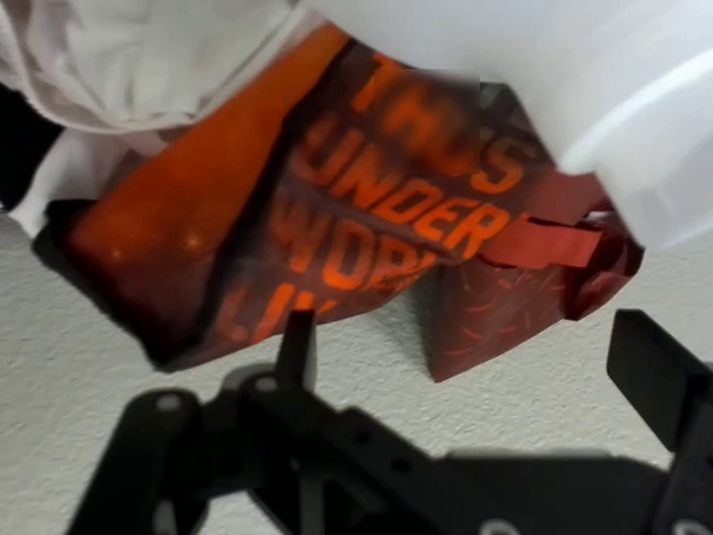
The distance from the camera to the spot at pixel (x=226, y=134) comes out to 233 mm.
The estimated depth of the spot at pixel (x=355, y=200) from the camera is 246 mm.
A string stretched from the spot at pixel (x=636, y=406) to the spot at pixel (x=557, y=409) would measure 387 mm.
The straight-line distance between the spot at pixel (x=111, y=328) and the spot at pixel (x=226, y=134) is 258 mm.
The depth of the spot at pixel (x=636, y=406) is 146 mm.
